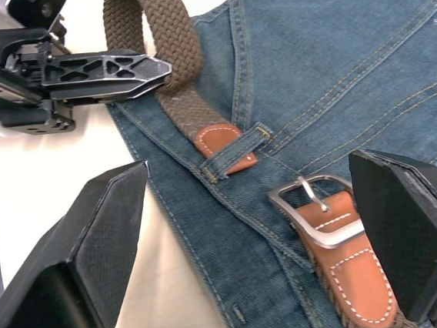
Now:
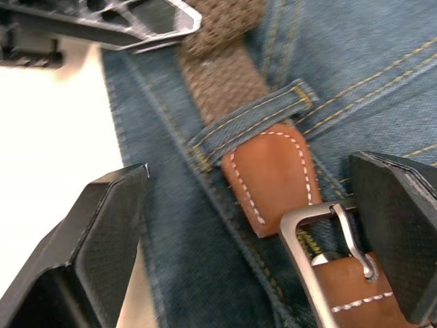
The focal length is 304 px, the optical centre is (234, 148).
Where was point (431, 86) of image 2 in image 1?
[334, 116]
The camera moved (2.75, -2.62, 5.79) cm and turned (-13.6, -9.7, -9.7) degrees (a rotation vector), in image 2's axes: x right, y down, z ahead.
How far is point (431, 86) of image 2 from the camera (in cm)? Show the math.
Match in image 1: (334, 116)
Lens distortion: small
Without the rotation = (334, 116) rotated by (13.6, 9.7, 9.7) degrees = (413, 59)
Disparity in y = 59 − 86 = -27 px
Pixels from centre = 59 − 148 = -89 px
Depth = (focal length × move down − pixels from centre × move ahead) ÷ disparity = (304 × (-2.62) − (-89) × 5.79) ÷ (-27) = (-796.48 − (-515.31)) ÷ (-27) = -281.17 ÷ (-27) = 10.4 cm
